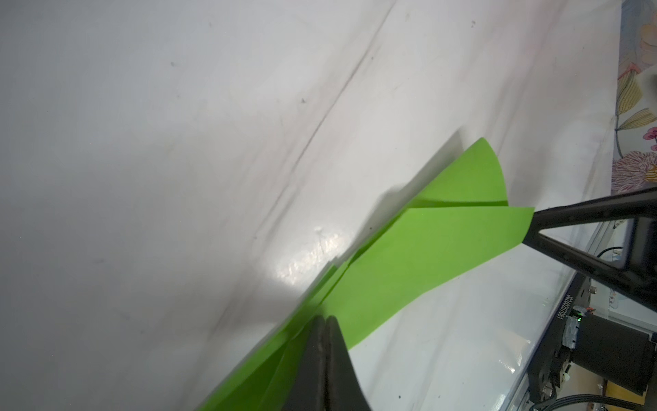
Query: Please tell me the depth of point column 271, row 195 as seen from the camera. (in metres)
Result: 0.081
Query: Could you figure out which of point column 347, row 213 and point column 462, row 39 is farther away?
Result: point column 462, row 39
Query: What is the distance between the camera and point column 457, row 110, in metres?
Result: 0.133
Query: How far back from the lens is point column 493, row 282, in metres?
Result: 0.184
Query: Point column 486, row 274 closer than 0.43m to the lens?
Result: yes
